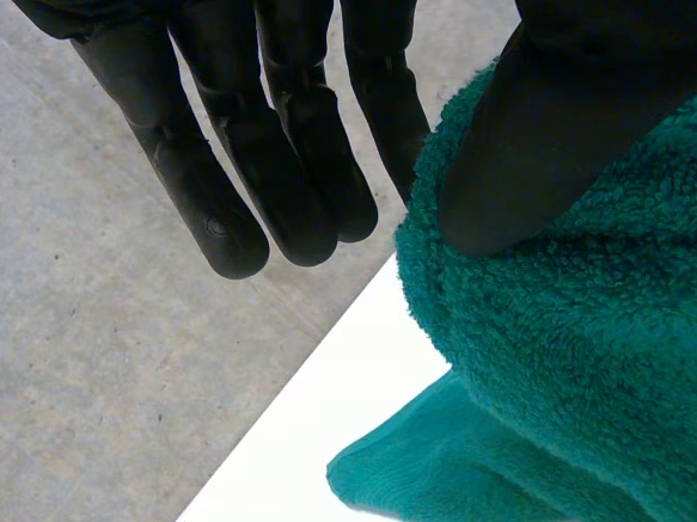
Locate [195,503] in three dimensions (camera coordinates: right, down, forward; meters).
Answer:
(-0.188, 0.299, 0.573)

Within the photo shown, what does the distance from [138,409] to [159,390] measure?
3.2cm

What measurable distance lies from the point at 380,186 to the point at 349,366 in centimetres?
29.6

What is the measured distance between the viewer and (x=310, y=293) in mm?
663

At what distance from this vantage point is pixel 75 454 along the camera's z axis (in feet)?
1.808

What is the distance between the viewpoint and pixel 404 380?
422 millimetres

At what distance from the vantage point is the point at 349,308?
2.213 feet

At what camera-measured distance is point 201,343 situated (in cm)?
60.8

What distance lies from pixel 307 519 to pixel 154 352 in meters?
0.313

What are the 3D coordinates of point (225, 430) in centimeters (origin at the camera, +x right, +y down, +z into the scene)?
(-16.1, 22.2, 61.1)

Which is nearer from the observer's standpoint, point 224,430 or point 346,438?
point 346,438

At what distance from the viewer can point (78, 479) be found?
1.806 feet

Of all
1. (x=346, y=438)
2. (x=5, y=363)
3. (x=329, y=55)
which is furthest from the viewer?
(x=329, y=55)

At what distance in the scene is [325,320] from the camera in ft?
2.191

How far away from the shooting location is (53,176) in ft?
1.837

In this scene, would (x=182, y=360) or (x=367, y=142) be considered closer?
(x=182, y=360)

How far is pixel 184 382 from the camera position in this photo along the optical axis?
597 mm

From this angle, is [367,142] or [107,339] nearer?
[107,339]

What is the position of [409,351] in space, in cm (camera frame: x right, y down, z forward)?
(5.9, 8.8, 45.3)

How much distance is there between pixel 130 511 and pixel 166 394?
0.144m

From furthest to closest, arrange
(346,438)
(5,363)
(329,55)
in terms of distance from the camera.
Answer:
(329,55) > (5,363) > (346,438)

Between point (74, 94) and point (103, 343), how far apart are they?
30.2 centimetres

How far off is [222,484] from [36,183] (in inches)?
16.35
